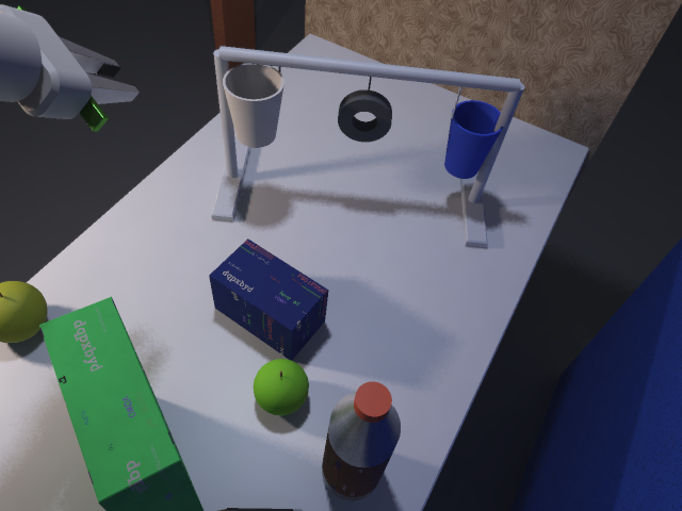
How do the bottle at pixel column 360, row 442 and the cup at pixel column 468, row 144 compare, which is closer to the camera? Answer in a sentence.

It's the bottle.

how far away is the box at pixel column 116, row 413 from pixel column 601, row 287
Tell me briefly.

About 59.2 inches apart.

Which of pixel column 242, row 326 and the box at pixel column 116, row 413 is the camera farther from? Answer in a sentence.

Pixel column 242, row 326 lies farther out.

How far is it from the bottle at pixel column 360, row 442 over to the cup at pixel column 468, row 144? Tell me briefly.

About 16.4 inches apart.

